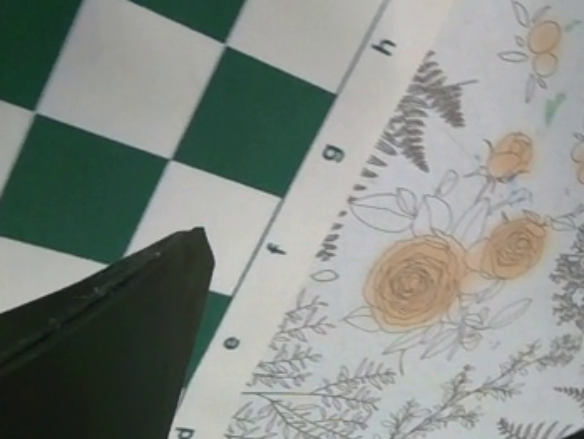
- In this picture, how far from the camera is the point at (x=382, y=128), in cm? Tell me briefly.
- The camera is 23 centimeters from the point at (x=382, y=128).
- How far apart are the point at (x=382, y=128) and the point at (x=544, y=89) in real space, point to point, in cm? Tell me briefly.
- Roughly 6 centimeters in a straight line.
- farther from camera: the point at (x=335, y=335) than the point at (x=169, y=19)? Write 1 for yes and 0 for no.
- 1
